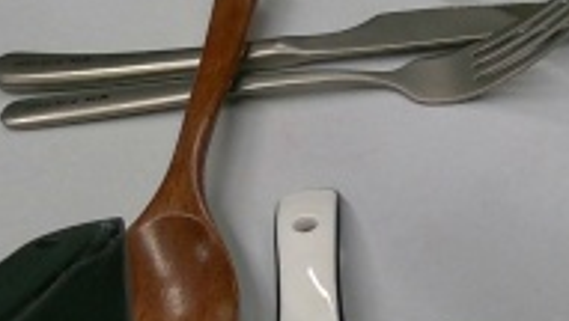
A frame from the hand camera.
Comparing the wooden spoon at (189, 239) with the spot at (418, 87), the object at greater depth is the spot at (418, 87).
The distance between the lens and the spot at (308, 191) is 17 cm.
The real-world distance between the spot at (308, 191) and the wooden spoon at (189, 239) is approximately 3 cm.
Weighing the spot at (418, 245) against the spot at (171, 93) for camera distance, the nearer is the spot at (418, 245).
